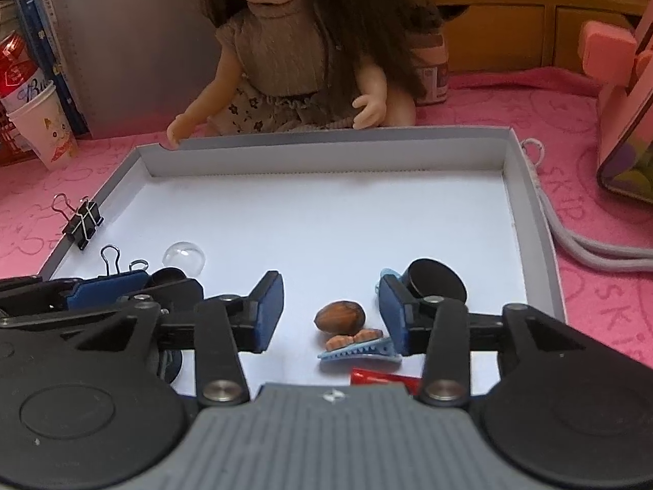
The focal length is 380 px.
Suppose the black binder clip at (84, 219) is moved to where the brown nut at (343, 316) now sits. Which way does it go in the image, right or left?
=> right
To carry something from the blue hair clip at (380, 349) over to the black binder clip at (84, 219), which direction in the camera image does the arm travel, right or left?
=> left
